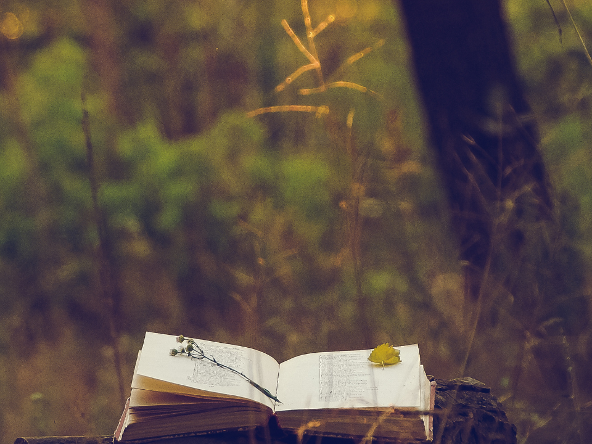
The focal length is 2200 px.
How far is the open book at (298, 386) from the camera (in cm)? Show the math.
Edges: (132, 386), (435, 388)
Real size ≈ 26.3 cm
Size in the image = √((435 - 132)² + (388 - 386)²) = 303 px
Depth = focal length · real size / size in the image = 2200 · 26.3 / 303 = 191.0 cm
